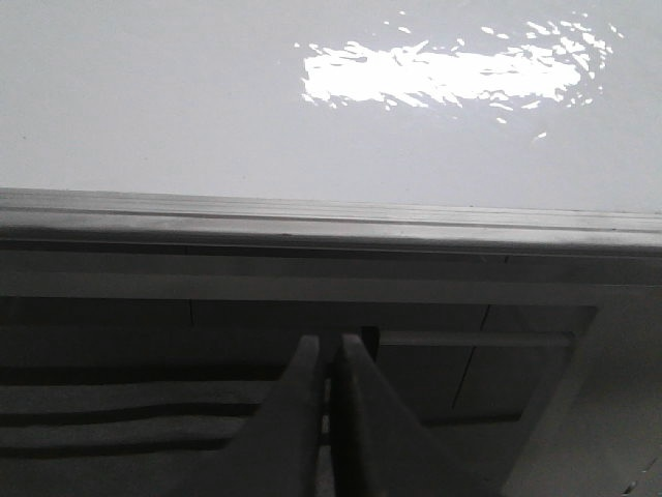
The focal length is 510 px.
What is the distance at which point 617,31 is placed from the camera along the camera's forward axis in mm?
273

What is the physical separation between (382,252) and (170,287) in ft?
0.345

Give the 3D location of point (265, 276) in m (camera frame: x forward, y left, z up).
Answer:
(0.252, 0.033, -0.024)

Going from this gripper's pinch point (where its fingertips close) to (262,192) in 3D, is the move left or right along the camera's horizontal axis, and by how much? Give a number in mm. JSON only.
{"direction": "left", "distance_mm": 32}

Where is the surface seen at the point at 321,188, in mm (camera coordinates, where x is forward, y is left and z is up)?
(241, 5, 19)

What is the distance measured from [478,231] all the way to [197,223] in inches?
5.15

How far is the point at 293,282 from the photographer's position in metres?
0.257

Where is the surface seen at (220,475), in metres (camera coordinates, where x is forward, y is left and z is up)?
(0.064, 0.014, -0.031)

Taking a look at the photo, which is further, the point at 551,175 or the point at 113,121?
the point at 551,175

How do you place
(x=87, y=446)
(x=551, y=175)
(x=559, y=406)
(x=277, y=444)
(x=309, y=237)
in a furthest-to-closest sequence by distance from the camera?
(x=559, y=406)
(x=87, y=446)
(x=551, y=175)
(x=309, y=237)
(x=277, y=444)

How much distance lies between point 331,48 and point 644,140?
0.167 meters

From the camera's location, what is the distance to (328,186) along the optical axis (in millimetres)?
241

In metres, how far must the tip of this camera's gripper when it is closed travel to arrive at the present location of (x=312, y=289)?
0.148

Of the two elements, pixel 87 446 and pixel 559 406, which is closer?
pixel 87 446

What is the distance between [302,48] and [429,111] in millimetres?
70

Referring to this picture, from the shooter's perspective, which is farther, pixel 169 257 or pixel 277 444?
pixel 169 257

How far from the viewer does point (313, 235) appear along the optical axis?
230 mm

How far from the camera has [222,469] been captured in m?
0.065

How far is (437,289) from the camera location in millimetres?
270

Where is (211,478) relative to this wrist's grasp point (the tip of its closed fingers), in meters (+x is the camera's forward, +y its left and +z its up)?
(-0.053, 0.014, 0.002)

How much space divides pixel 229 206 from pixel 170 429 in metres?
0.199

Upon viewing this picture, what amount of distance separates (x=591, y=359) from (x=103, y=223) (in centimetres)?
32.5

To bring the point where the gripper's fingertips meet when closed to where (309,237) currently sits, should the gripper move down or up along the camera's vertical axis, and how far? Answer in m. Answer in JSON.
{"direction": "up", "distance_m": 0.029}

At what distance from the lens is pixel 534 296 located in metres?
0.283

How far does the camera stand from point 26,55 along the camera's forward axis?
234mm

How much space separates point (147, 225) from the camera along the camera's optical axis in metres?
0.224

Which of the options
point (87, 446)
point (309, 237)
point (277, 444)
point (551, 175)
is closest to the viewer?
point (277, 444)
